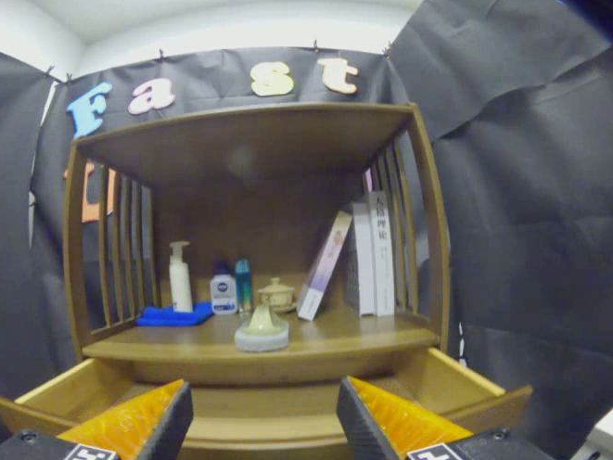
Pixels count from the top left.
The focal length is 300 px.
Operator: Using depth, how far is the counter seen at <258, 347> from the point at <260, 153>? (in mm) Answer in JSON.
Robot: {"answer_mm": 422}
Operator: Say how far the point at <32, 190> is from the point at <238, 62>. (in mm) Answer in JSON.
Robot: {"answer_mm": 1228}
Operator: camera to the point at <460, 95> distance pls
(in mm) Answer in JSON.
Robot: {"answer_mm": 945}
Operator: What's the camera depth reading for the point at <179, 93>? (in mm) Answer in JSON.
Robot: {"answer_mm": 1217}
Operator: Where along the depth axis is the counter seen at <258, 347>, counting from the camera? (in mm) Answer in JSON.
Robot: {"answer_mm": 362}
